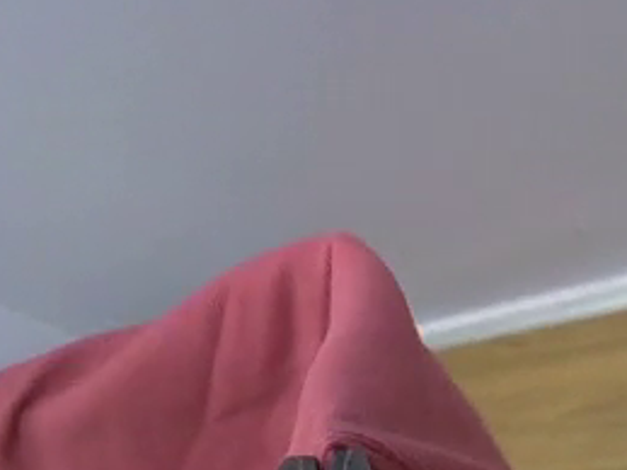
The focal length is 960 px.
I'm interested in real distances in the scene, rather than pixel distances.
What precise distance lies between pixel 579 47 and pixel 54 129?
0.32m

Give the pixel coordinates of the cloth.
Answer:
(308, 357)

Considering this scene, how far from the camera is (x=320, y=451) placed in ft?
0.48

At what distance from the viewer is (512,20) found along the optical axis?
0.44 metres

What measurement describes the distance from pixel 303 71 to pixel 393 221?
15.6cm

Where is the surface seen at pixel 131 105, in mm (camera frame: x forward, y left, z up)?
(557, 101, 71)

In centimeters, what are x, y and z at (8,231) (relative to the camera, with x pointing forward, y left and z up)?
(73.3, 22.8, 0.1)

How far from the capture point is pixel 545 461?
0.62m

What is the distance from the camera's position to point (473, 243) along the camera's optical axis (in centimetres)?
63.5

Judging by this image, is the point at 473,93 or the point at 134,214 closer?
the point at 473,93

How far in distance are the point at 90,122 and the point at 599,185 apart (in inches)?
11.70

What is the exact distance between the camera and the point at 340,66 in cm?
49.5

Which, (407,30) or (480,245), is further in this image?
(480,245)

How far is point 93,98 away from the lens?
55.8cm

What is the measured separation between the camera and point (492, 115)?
0.51 metres

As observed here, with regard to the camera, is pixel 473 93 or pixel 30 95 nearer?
pixel 473 93

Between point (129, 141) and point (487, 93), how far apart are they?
223 millimetres

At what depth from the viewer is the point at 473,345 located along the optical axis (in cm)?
72.5
